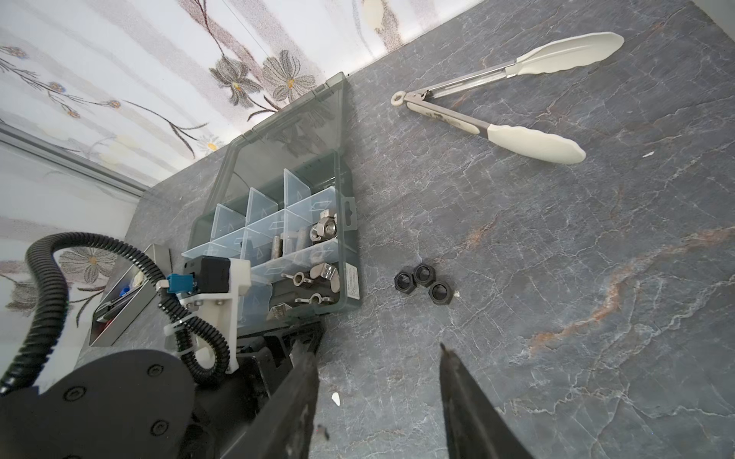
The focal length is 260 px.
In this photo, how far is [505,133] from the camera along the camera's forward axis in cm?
26.5

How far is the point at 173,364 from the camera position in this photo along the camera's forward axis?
0.14 m

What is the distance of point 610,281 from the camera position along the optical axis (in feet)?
0.68

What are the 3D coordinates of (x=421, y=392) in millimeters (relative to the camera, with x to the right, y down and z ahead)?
(41, 148, 239)

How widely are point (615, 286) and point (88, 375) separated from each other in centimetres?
33.6

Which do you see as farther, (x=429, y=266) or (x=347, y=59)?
(x=347, y=59)

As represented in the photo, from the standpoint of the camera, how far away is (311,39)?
466mm

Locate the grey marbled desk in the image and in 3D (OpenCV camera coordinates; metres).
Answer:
[557, 238], at (0.163, 0.015, 0.235)

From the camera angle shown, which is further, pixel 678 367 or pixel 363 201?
pixel 363 201

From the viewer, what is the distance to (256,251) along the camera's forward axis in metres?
0.36

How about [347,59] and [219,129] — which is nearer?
[347,59]

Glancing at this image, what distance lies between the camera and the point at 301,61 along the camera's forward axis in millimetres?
496

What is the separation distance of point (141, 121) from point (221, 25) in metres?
0.32

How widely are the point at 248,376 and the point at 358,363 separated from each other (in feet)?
0.36

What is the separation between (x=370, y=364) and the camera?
0.27 m

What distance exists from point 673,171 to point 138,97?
0.83 metres

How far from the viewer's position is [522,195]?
0.26 meters

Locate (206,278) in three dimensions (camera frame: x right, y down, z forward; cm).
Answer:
(-14.2, 4.5, 21.5)
